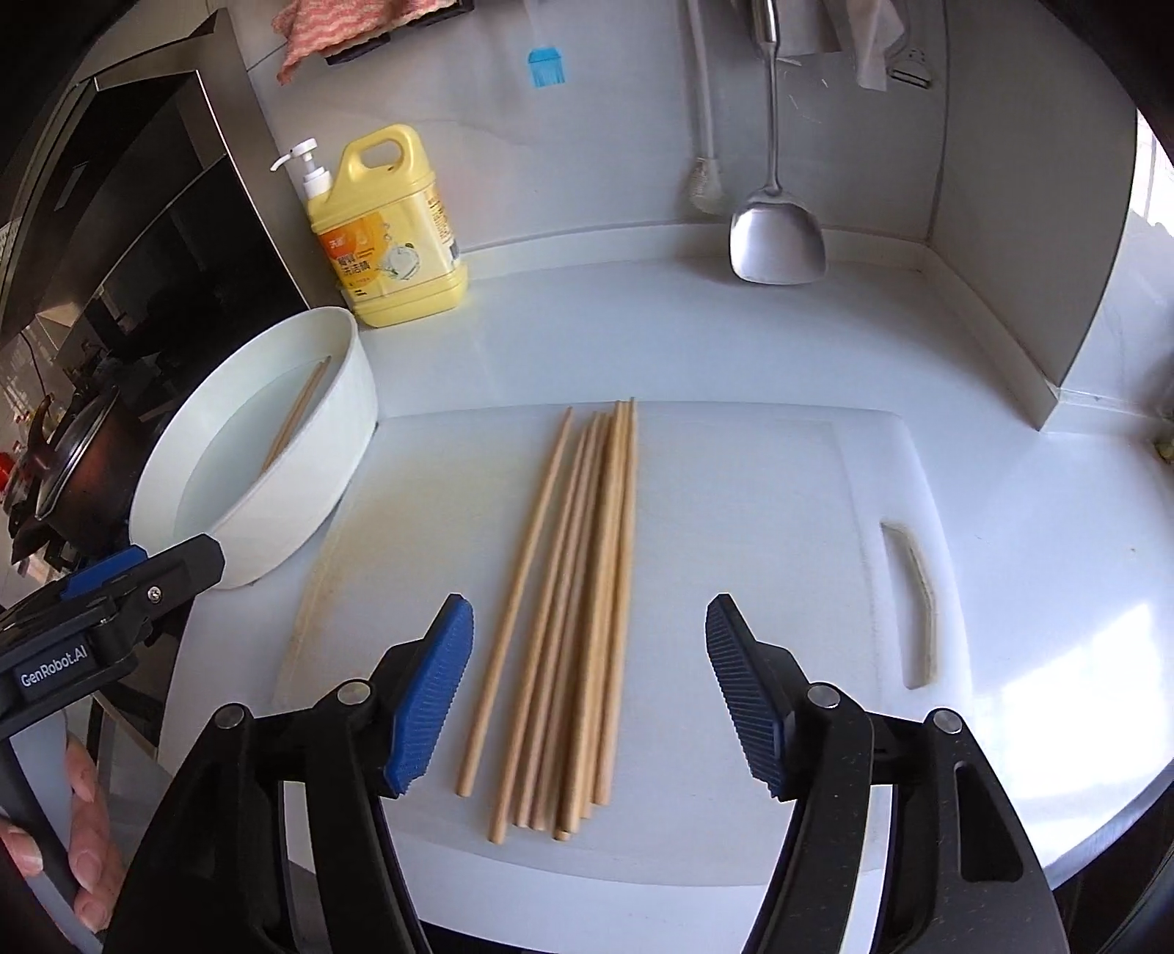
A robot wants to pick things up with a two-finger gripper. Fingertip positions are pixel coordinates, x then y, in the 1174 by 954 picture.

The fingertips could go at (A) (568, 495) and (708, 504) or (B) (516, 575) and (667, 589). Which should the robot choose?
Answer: B

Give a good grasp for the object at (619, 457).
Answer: [[526, 582], [653, 593]]

